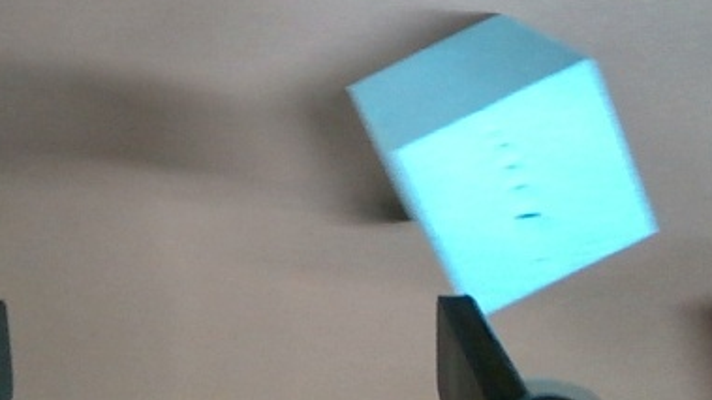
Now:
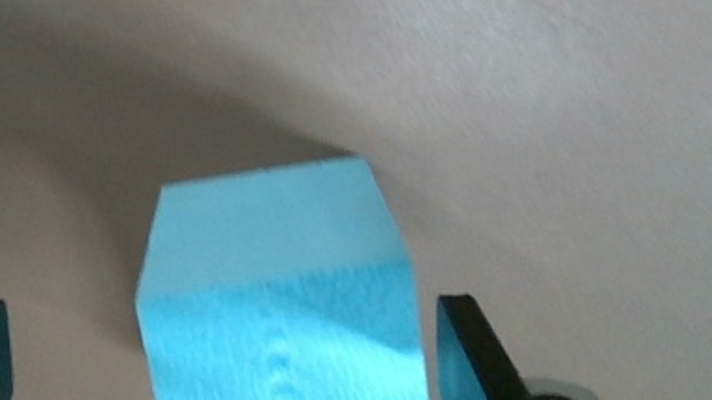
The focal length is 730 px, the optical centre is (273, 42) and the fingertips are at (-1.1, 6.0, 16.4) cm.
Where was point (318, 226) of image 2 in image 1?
[497, 66]
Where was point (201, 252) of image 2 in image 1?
[416, 111]
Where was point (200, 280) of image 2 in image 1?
[430, 125]
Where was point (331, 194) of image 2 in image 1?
[492, 44]
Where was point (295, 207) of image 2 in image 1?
[470, 60]
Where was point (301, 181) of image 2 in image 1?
[462, 44]
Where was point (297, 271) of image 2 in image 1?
[501, 97]
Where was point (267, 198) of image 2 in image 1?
[444, 62]
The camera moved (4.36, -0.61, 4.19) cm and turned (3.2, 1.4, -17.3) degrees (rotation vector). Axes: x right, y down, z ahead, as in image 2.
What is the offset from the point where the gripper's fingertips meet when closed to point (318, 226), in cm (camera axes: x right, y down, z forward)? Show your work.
In image 1: (497, 66)
Lens distortion: small
Corrected for the turn = (497, 66) rotated by (-3.2, -1.4, 17.3) degrees = (456, 169)
Shift in x = 456 - 318 = 138 px
Pixels from centre = 456 - 273 = 183 px
Depth = (focal length * move right - pixels from centre * move ahead) / shift = (730 * 4.36 - 183 * 4.19) / 138 = (3182.8 - 766.77) / 138 = 2416.03 / 138 = 17.5 cm
Right of the camera = (x - centre x) * depth / focal length = (318 - 273) * 17.5 / 730 = 1.1 cm
Down from the camera = (y - centre y) * depth / focal length = (226 - 42) * 17.5 / 730 = 4.4 cm
Offset = (right, down, depth) - fingertips = (1.1, 4.4, 17.5) - (-1.1, 6.0, 16.4) = (2.2, -1.6, 1.1) cm
Between the fingers? maybe
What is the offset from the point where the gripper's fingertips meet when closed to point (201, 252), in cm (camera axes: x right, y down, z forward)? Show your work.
In image 1: (416, 111)
Lens distortion: small
Corrected for the turn = (416, 111) rotated by (-3.2, -1.4, 17.3) degrees = (366, 188)
Shift in x = 366 - 201 = 165 px
Pixels from centre = 366 - 273 = 93 px
Depth = (focal length * move right - pixels from centre * move ahead) / shift = (730 * 4.36 - 93 * 4.19) / 165 = (3182.8 - 389.67) / 165 = 2793.13 / 165 = 16.9 cm
Right of the camera = (x - centre x) * depth / focal length = (201 - 273) * 16.9 / 730 = -1.7 cm
Down from the camera = (y - centre y) * depth / focal length = (252 - 42) * 16.9 / 730 = 4.9 cm
Offset = (right, down, depth) - fingertips = (-1.7, 4.9, 16.9) - (-1.1, 6.0, 16.4) = (-0.6, -1.1, 0.5) cm
Between the fingers? maybe
